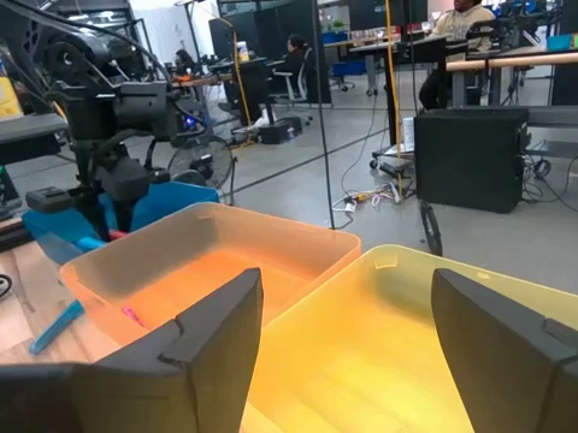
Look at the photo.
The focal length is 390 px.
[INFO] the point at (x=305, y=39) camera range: 5.0 metres
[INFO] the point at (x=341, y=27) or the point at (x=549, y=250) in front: the point at (x=549, y=250)
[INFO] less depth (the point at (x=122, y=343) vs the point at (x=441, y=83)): the point at (x=122, y=343)
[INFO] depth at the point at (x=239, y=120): 5.4 metres
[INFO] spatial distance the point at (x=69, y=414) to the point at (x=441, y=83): 3.3 metres
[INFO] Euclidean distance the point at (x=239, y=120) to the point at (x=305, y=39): 1.4 metres
